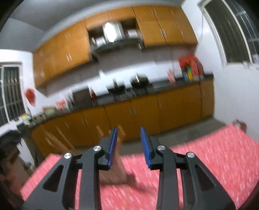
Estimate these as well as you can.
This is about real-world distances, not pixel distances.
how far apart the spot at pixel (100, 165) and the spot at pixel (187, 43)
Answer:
6.8 feet.
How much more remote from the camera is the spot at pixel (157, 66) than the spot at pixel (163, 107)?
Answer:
1.3 feet.
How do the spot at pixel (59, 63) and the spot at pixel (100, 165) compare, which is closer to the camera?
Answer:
The spot at pixel (100, 165).
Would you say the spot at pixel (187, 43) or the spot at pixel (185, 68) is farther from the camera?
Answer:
The spot at pixel (185, 68).
